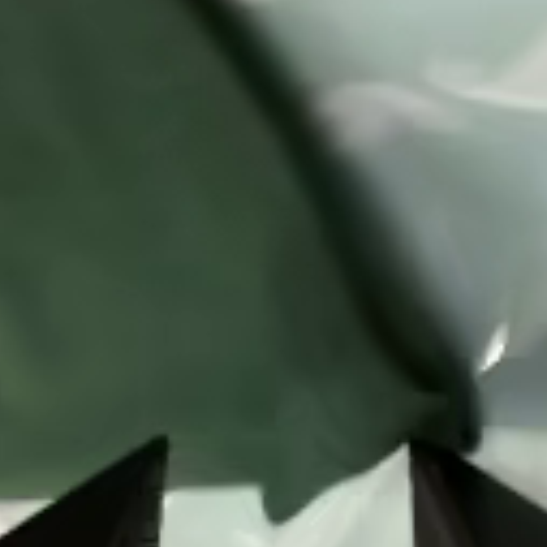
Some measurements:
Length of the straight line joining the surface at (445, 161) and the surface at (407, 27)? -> about 2.4 cm
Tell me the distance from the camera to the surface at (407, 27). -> about 15.4 cm
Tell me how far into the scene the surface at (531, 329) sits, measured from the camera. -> about 17.4 cm
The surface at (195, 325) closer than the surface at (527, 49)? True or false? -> false
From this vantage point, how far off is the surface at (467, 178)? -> about 16.4 cm
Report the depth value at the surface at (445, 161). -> about 16.5 cm
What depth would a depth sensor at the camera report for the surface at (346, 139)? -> about 17.4 cm
